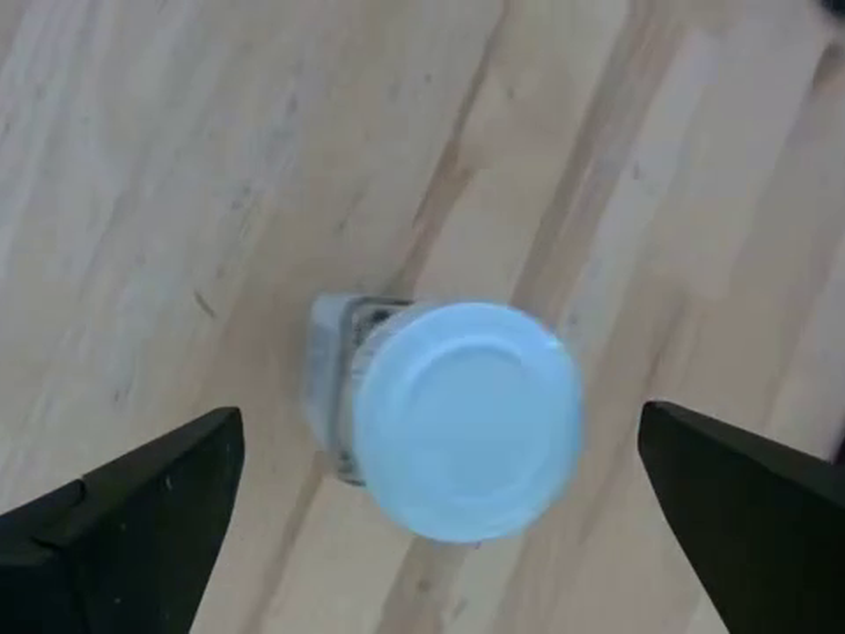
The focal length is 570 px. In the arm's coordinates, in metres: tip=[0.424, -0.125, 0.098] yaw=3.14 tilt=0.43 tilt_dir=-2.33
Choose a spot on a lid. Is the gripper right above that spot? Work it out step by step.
Lid: at (469, 397)
Going straight down, the gripper lands at: (437, 422)
Error right in the image ≈ 0.003 m
Error up in the image ≈ 0.006 m
Image right, in the arm's axes = (cos(yaw), sin(yaw)) = (cos(3.14), sin(3.14)) = (-1.000, 0.002)
Image up, in the arm's axes = (-sin(yaw), cos(yaw)) = (-0.002, -1.000)
Move = error right × image right + error up × image up = 0.003 × (-1.000, 0.002) + 0.006 × (-0.002, -1.000) = (-0.003, -0.006) m
Target = tip + move = (0.424, -0.125) + (-0.003, -0.006) = (0.421, -0.131) m
Length of the move = √((-0.003)² + (-0.006)²) = 0.007 m
Lined up (within 0.02 m)? 0.007 < 0.02, so yes
